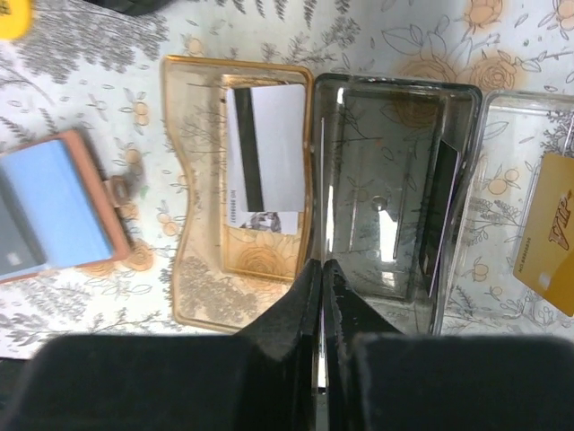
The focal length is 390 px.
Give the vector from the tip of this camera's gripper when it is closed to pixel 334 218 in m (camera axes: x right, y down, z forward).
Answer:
(0.021, -0.018, 0.128)

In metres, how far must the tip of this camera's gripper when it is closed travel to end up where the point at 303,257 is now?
0.14

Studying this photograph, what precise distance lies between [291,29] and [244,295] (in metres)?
0.20

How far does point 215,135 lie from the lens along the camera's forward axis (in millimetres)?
280

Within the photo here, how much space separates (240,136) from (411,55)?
0.402 feet

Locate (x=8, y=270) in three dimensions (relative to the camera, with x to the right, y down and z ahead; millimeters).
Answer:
(-237, 47, 353)

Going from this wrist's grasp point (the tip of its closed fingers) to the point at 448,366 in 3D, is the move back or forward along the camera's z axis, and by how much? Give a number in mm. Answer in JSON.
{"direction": "back", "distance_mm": 118}

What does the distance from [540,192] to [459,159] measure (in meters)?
0.08

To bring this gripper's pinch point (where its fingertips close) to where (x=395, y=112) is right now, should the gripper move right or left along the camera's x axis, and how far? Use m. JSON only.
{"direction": "right", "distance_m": 0.056}

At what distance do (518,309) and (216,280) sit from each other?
0.23m

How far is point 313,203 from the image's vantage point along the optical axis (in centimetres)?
26.8

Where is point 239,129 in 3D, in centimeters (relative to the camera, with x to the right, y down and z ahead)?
(-3.2, -5.8, 27.0)

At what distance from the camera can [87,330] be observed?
0.37 m

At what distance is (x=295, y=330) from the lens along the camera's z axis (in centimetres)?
8.0

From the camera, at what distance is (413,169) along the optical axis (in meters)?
0.25

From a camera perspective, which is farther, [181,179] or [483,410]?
[181,179]

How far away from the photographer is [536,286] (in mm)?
230

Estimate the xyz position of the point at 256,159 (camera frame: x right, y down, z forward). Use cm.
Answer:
(-2.0, -3.9, 27.3)

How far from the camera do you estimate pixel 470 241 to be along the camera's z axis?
0.26 m

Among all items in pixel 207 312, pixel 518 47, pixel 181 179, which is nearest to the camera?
pixel 518 47

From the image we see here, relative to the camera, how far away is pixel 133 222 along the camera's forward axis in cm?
32.1

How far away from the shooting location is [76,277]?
0.35m

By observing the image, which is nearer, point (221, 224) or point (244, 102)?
point (244, 102)

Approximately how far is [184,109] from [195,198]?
0.07 m

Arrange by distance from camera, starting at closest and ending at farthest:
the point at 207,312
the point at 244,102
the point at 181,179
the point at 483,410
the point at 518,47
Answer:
1. the point at 483,410
2. the point at 518,47
3. the point at 244,102
4. the point at 181,179
5. the point at 207,312

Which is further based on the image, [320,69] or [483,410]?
[320,69]

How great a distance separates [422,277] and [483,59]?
148 mm
